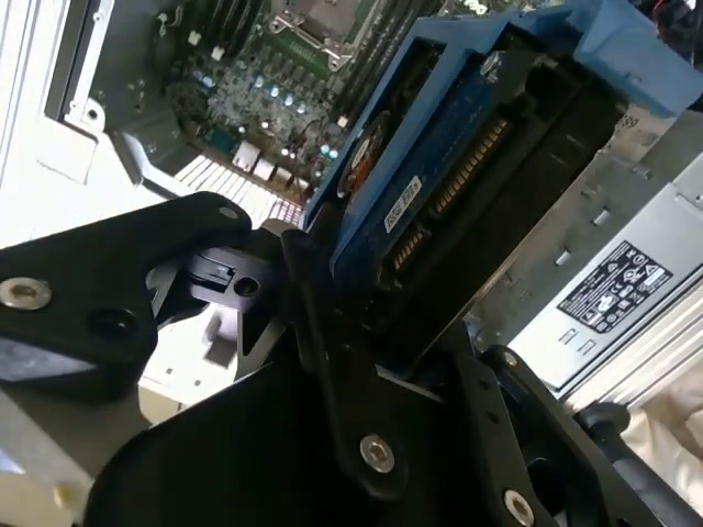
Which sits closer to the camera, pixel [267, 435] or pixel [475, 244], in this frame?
Pixel [267, 435].
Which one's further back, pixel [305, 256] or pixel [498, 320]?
Pixel [498, 320].
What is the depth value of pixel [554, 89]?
0.081 m.
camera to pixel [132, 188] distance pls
0.275 m.
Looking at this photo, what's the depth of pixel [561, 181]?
0.084 m.
